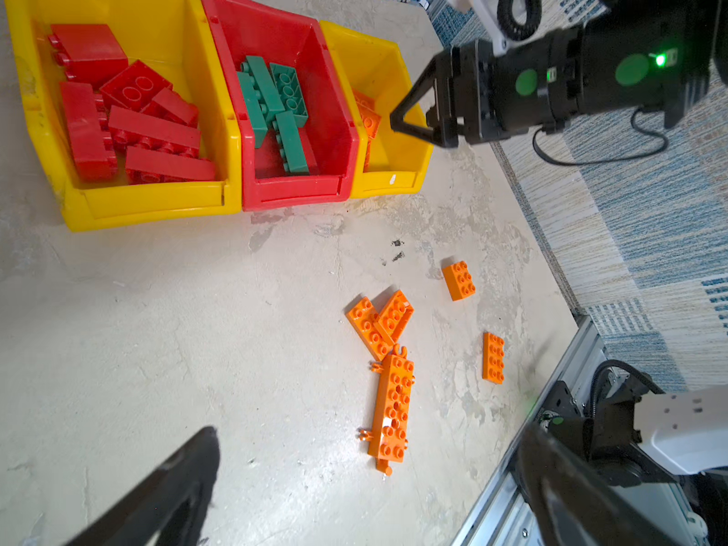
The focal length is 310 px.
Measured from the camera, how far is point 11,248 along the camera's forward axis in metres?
0.22

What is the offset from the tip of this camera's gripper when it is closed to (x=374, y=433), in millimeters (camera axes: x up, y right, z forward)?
(-108, 10, 227)

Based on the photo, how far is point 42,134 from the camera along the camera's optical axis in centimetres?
18.4

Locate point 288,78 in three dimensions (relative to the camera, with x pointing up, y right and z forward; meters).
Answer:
(0.215, -0.089, 0.356)

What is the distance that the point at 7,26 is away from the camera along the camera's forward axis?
0.816ft

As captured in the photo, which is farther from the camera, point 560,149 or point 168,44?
point 560,149

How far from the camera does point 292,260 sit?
331mm

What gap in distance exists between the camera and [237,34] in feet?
1.00

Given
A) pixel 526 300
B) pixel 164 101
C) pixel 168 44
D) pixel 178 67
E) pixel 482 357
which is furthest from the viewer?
pixel 526 300

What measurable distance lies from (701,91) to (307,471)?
385 millimetres

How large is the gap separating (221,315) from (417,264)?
255 millimetres

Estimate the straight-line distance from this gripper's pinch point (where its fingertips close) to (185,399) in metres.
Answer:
0.22

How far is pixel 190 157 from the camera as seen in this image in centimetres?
27.2

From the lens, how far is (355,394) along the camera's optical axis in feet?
1.08

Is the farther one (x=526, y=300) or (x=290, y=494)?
(x=526, y=300)

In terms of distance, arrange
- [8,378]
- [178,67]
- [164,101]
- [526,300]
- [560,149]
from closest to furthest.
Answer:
[8,378]
[164,101]
[178,67]
[526,300]
[560,149]

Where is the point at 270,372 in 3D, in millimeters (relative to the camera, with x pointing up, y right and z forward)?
(-87, -88, 292)

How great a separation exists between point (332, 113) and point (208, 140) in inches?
5.04

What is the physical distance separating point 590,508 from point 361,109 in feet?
1.39

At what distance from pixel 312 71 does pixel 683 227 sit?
63.1 centimetres

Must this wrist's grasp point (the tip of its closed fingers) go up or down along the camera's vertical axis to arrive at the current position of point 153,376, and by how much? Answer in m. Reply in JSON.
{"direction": "down", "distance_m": 0.028}

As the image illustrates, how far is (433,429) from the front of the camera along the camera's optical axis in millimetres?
372

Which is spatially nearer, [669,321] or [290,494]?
[290,494]

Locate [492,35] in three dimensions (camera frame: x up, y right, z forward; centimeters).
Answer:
(17.2, 10.0, 23.0)

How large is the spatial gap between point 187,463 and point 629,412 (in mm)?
465

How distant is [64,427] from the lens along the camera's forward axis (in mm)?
214

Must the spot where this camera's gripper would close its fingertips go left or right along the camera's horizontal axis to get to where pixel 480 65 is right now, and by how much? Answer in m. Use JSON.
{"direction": "right", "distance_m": 0.085}
